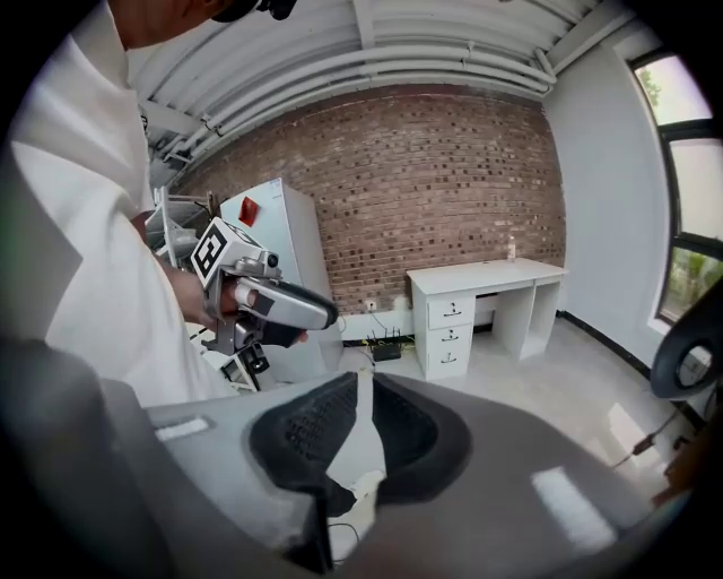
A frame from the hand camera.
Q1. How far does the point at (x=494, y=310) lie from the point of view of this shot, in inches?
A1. 58.0 in.

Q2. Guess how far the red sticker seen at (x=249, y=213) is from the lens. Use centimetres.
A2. 90.0 cm.

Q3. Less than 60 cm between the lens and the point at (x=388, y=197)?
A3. No.

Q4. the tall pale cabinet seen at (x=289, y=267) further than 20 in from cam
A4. Yes.

